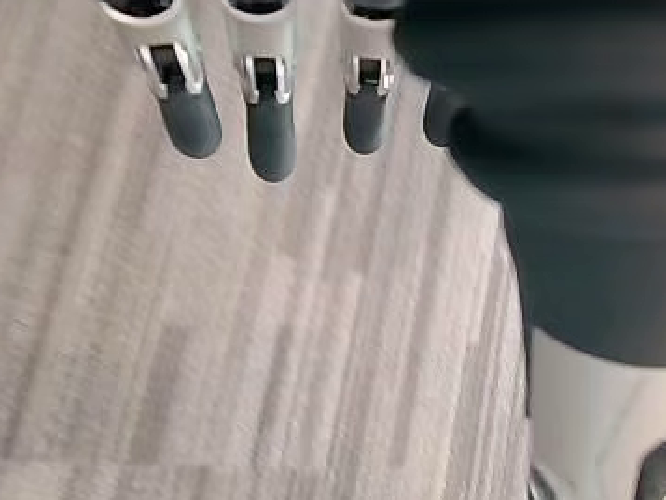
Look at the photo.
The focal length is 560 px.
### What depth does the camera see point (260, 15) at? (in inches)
6.1

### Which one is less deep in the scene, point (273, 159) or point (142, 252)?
point (273, 159)

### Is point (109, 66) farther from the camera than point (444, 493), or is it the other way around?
point (444, 493)

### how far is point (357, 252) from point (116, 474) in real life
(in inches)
15.0

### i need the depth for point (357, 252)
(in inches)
29.9

